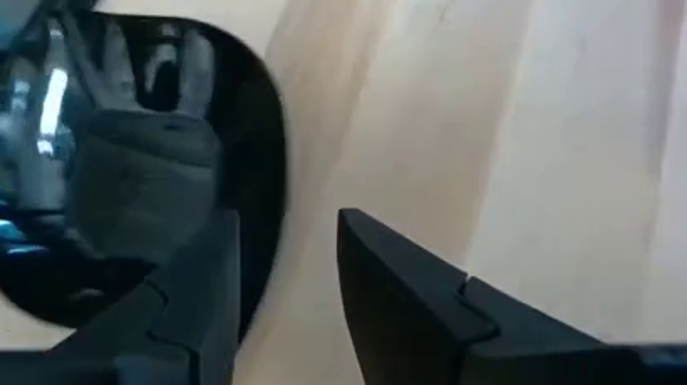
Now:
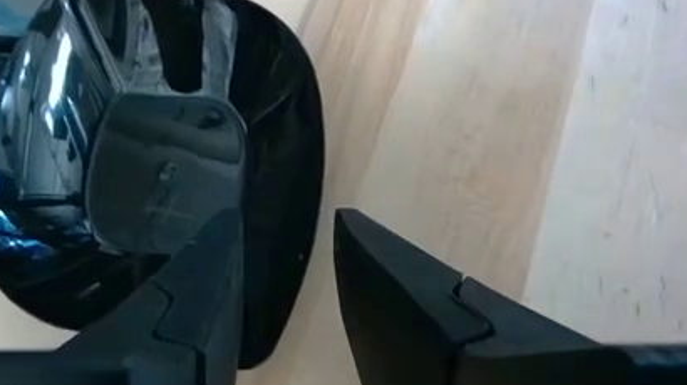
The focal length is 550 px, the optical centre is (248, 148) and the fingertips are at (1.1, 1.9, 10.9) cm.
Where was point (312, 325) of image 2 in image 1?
[279, 320]
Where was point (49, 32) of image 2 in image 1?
[39, 64]
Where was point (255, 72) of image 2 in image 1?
[228, 99]
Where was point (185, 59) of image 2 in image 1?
[163, 82]
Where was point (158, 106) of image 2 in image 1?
[138, 122]
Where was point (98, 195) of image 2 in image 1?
[81, 202]
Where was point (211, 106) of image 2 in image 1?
[188, 124]
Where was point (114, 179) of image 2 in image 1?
[96, 188]
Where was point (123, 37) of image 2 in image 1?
[104, 58]
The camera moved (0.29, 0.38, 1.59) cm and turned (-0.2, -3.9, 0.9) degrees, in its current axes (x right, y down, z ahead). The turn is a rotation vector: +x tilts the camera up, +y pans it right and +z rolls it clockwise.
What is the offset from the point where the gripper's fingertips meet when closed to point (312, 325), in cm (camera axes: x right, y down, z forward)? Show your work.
Match in image 1: (279, 320)
Lens distortion: small
With the camera's turn undone = (279, 320) rotated by (0.2, 3.9, -0.9) degrees = (319, 318)
Shift in x = 319 - 312 = 7 px, too small to triangulate
Depth ≈ 13.0 cm
Right of the camera = (x - centre x) · depth / focal length = (312 - 248) · 13.0 / 550 = 1.5 cm
Down from the camera = (y - centre y) · depth / focal length = (325 - 148) · 13.0 / 550 = 4.2 cm
From the fingertips = (right, down, depth) - fingertips = (1.5, 4.2, 13.0) - (1.1, 1.9, 10.9) = (0.4, 2.3, 2.1) cm
Between the fingers? no
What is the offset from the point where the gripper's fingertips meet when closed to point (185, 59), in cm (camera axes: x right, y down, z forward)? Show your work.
Match in image 1: (163, 82)
Lens distortion: small
With the camera's turn undone = (163, 82) rotated by (0.2, 3.9, -0.9) degrees = (200, 82)
Shift in y = 82 - 59 = 23 px
Pixels from centre = 82 - 148 = -66 px
Depth = (focal length · move down - pixels from centre · move ahead) / shift = (550 · 0.38 - (-66) · 1.59) / 23 = (209 - (-104.94)) / 23 = 313.94 / 23 = 13.6 cm
Right of the camera = (x - centre x) · depth / focal length = (185 - 248) · 13.6 / 550 = -1.6 cm
Down from the camera = (y - centre y) · depth / focal length = (59 - 148) · 13.6 / 550 = -2.2 cm
From the fingertips = (right, down, depth) - fingertips = (-1.6, -2.2, 13.6) - (1.1, 1.9, 10.9) = (-2.7, -4.1, 2.7) cm
Between the fingers? no
